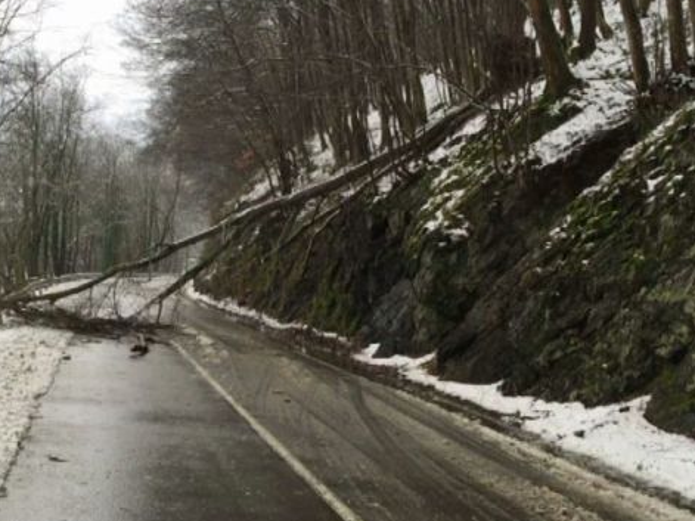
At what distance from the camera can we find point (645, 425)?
28.3 ft

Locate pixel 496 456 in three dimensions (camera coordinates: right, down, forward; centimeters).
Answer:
(148, 196, 834)

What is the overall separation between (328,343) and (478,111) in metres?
6.27

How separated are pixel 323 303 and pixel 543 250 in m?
8.81

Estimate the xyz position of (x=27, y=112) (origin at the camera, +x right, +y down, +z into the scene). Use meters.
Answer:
(-16.98, -7.84, 42.89)

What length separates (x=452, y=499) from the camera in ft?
22.2

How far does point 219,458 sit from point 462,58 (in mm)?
14869

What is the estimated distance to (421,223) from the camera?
1674 cm

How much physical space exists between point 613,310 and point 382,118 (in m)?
9.71

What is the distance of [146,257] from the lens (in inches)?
651

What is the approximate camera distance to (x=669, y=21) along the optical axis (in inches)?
530

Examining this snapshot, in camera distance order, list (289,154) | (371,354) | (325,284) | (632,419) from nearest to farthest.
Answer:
(632,419) → (371,354) → (325,284) → (289,154)

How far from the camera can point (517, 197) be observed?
14.3 m

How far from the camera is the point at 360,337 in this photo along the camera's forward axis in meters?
17.2

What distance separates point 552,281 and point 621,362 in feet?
7.37

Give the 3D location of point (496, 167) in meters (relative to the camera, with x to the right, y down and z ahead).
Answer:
(2.64, -1.65, 14.95)

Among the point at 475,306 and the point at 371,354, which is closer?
the point at 475,306

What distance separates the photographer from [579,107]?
1520 centimetres

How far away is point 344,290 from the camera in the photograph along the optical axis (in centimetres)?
1934

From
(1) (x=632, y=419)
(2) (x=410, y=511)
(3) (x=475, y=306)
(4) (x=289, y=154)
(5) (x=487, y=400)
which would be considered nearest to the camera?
(2) (x=410, y=511)

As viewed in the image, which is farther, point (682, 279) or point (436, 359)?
point (436, 359)

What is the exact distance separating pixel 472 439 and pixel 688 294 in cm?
287

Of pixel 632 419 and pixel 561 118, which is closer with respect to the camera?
pixel 632 419
